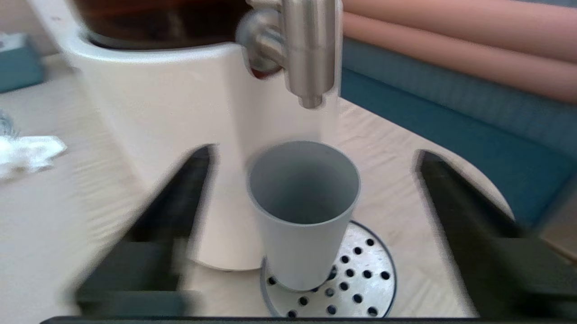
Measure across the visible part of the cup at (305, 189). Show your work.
Physical size: about 12.2 cm
Opposite edges: (293, 141), (327, 277)
Size in the image = sqrt((327 - 293)^2 + (277 - 141)^2) = 140 px
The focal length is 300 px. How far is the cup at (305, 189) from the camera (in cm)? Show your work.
Depth = focal length * physical size / size in the image = 300 * 12.2 / 140 = 26.1 cm
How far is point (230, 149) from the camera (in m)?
0.210
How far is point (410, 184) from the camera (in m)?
0.417
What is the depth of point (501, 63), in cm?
78.4
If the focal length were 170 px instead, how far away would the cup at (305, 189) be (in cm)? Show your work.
Depth = focal length * physical size / size in the image = 170 * 12.2 / 140 = 14.8 cm
